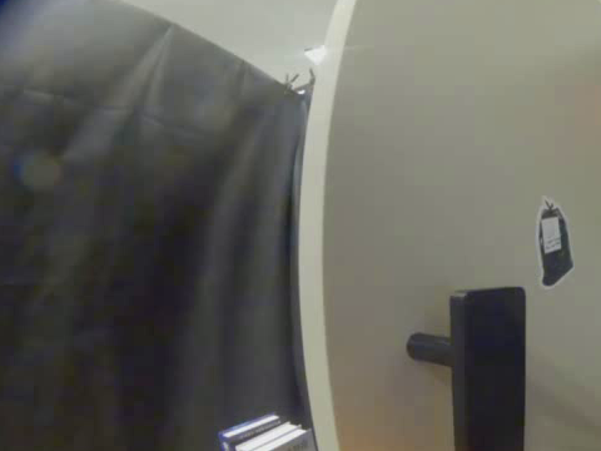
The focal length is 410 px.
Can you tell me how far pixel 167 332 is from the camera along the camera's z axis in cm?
89.9

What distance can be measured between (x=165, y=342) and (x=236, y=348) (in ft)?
0.681

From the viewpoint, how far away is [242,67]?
42.63 inches

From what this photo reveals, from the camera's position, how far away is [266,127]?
3.799ft

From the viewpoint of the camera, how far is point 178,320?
925mm

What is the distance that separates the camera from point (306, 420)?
1063 mm

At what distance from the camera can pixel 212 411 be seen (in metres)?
0.924

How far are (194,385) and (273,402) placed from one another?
0.264 meters

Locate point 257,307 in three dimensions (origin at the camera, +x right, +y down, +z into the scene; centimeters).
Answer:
(-12.3, 23.7, 109.1)

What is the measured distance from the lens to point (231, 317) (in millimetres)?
1030

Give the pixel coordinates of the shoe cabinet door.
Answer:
(445, 221)

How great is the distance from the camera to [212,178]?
1032 mm

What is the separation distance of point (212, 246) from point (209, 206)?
11.0 centimetres

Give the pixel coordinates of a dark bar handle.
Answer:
[487, 396]

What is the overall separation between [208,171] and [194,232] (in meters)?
0.170

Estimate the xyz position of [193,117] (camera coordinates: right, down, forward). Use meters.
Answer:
(-0.299, -0.310, 0.984)
